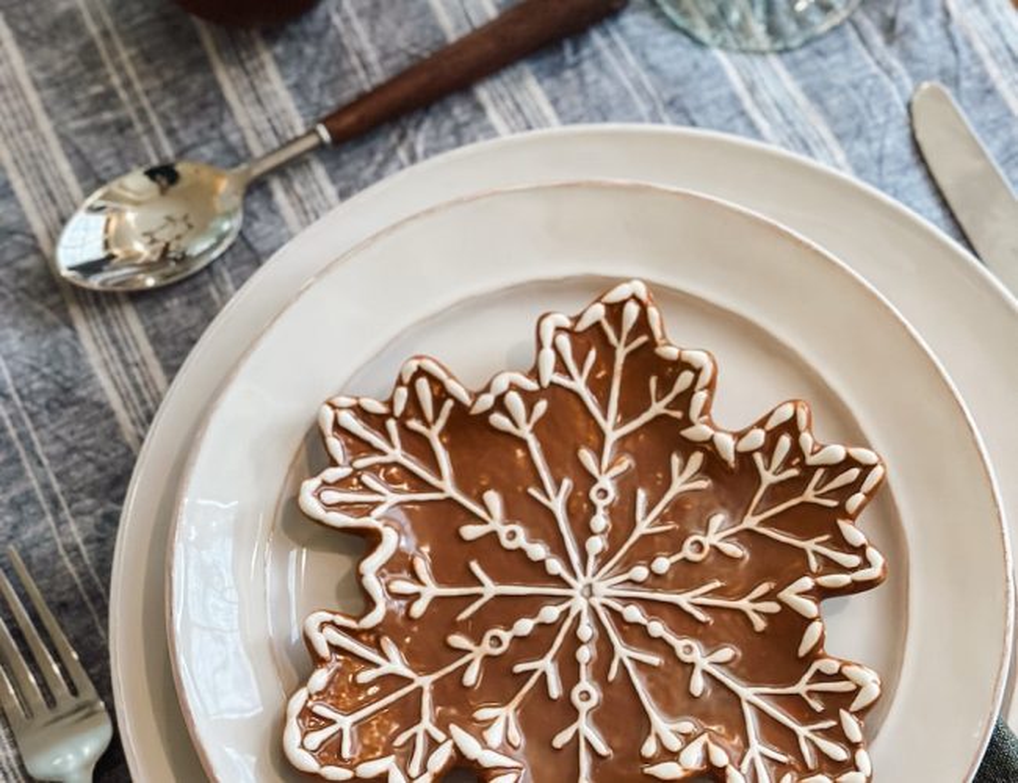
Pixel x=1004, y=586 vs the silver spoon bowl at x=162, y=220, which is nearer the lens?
Pixel x=1004, y=586
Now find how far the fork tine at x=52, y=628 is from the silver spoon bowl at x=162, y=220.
Roughly 132 millimetres
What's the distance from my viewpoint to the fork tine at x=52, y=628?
Roughly 526 millimetres
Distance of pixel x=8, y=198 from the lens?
Roughly 576 millimetres
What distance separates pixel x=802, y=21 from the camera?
Roughly 582 millimetres
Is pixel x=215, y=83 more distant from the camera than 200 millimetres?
Yes
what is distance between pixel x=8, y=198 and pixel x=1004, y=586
Roughly 327 millimetres
